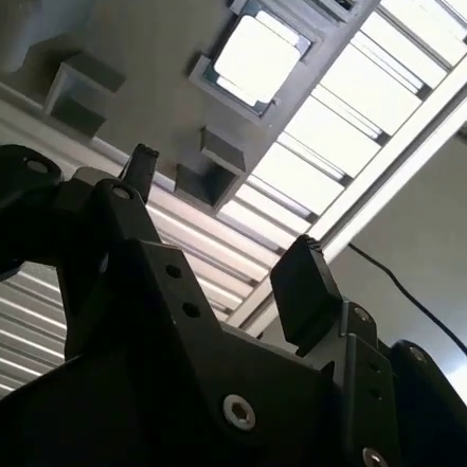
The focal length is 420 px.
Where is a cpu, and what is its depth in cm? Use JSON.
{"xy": [256, 57], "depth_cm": 25.3}
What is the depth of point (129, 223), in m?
0.10
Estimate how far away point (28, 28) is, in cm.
13.7
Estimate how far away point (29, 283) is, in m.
0.37
